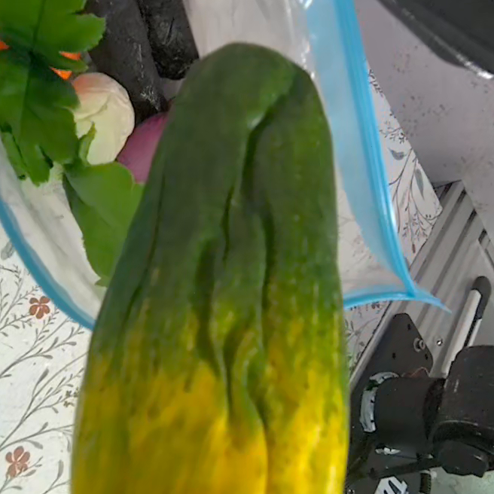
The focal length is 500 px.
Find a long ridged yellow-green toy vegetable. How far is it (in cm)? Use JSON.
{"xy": [210, 446], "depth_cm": 6.8}
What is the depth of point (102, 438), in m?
0.074
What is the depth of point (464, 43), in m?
0.121
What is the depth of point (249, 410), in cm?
6.9
